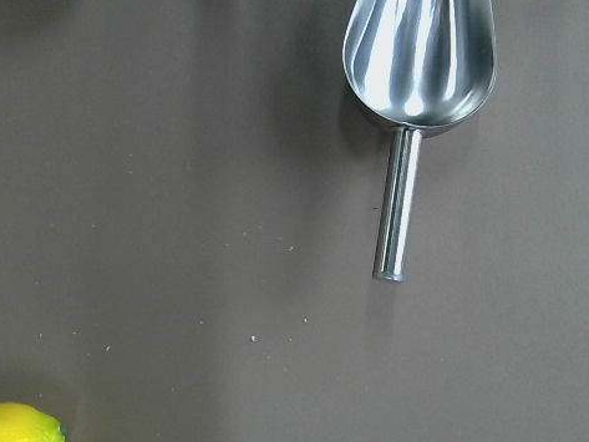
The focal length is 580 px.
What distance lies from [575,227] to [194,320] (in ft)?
0.892

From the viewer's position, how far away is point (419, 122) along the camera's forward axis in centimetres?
37.4

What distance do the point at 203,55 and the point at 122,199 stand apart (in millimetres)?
115

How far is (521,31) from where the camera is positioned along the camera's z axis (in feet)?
1.338

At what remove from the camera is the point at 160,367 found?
38.9 centimetres

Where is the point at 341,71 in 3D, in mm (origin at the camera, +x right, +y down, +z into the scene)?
(33, -104, 404)

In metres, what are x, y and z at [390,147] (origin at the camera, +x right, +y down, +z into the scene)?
(0.060, -0.046, 0.362)

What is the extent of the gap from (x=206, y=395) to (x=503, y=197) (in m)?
0.246

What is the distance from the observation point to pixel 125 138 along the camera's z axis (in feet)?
1.308

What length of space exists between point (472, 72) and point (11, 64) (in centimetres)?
31.1

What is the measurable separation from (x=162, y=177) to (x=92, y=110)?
2.63 inches

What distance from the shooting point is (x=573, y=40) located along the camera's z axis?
0.408 meters

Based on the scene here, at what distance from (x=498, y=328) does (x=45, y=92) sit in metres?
0.352

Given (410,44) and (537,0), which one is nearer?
(410,44)

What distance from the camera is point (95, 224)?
0.395 metres

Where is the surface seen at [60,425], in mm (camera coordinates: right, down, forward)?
(-157, 137, 385)

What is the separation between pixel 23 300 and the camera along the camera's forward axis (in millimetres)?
391

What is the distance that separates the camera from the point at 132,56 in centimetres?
40.2

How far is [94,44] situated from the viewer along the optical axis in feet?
1.321
